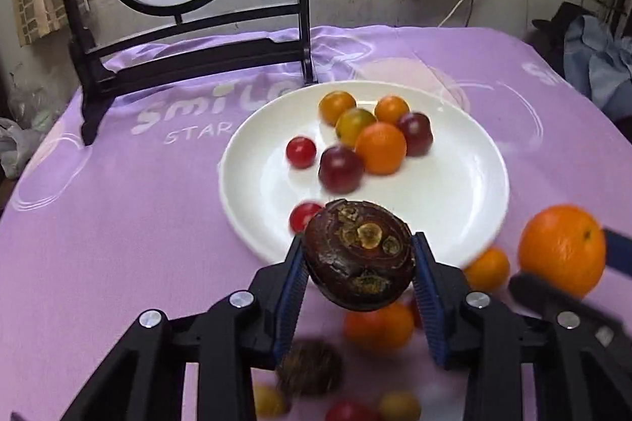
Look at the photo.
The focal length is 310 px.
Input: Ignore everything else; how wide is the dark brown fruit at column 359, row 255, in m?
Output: 0.038m
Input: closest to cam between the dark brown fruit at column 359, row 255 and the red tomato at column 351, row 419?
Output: The dark brown fruit
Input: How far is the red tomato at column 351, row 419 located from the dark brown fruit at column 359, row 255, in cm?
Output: 11.6cm
